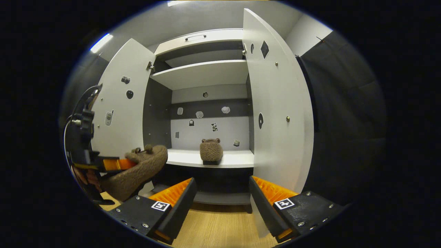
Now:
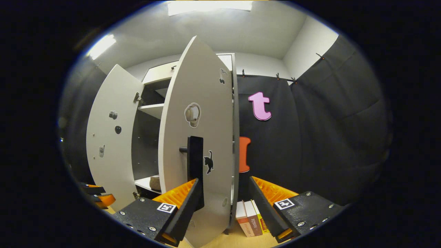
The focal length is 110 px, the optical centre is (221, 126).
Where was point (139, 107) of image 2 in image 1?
[151, 75]
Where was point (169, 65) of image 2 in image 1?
[182, 38]
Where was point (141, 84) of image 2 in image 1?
[153, 55]
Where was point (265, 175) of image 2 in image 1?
hidden
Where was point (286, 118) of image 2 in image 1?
hidden
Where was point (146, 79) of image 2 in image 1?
[157, 51]
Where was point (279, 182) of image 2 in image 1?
hidden
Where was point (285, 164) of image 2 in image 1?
hidden
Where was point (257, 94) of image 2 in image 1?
hidden
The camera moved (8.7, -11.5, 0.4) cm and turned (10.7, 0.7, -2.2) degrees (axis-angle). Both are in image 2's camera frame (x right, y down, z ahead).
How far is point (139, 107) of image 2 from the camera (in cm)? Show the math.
Same point in image 1: (151, 75)
Lens distortion: too large to triangulate
Depth: about 45.6 cm
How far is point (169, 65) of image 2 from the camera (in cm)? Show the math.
Same point in image 1: (182, 38)
Lens distortion: too large to triangulate
Depth: about 45.1 cm
